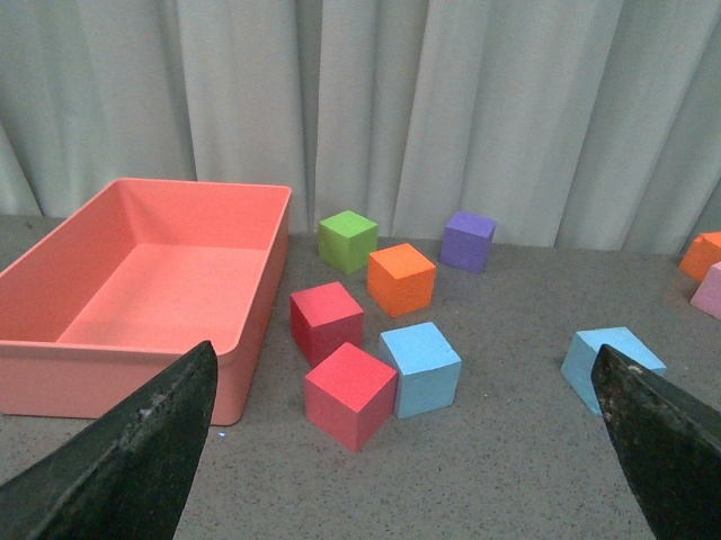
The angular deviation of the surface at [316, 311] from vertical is 89°.
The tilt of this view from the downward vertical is 57°.
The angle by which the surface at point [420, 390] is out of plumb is 1°.
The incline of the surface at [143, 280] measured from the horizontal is 1°.
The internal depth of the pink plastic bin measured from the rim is 9.8 centimeters.
